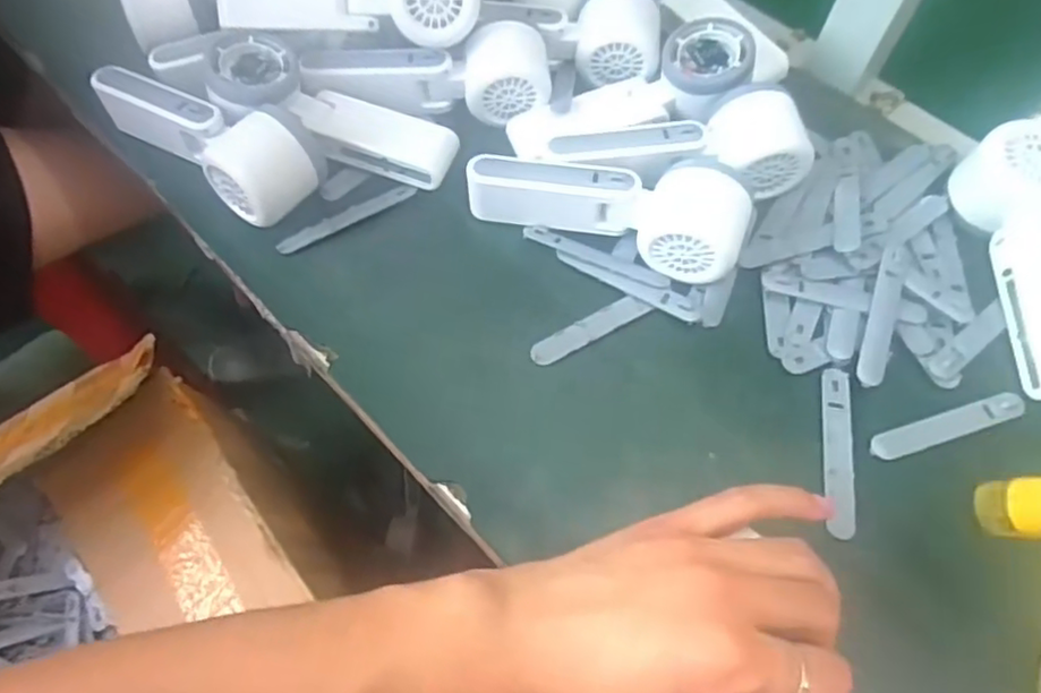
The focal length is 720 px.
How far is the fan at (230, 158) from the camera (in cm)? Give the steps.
Opposite edges: (101, 67), (295, 208)
True size ≈ 15.4 cm
Size in pixels = sqrt((295 - 101)^2 + (208 - 67)^2) = 240 px
Depth = focal length * true size / size in pixels = 720 * 15.4 / 240 = 46.2 cm
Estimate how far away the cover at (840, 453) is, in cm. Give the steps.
Opposite edges: (834, 367), (841, 540)
True size ≈ 9.3 cm
Size in pixels = sqrt((841 - 834)^2 + (540 - 367)^2) = 173 px
Depth = focal length * true size / size in pixels = 720 * 9.3 / 173 = 38.7 cm
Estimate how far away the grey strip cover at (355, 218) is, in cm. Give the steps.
Opposite edges: (277, 250), (413, 187)
True size ≈ 9.6 cm
Size in pixels = sqrt((413 - 277)^2 + (250 - 187)^2) = 150 px
Depth = focal length * true size / size in pixels = 720 * 9.6 / 150 = 46.1 cm
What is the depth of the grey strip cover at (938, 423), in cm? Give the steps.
Opposite edges: (870, 452), (1023, 400)
True size ≈ 8.9 cm
Size in pixels = sqrt((1023 - 870)^2 + (452 - 400)^2) = 162 px
Depth = focal length * true size / size in pixels = 720 * 8.9 / 162 = 39.6 cm
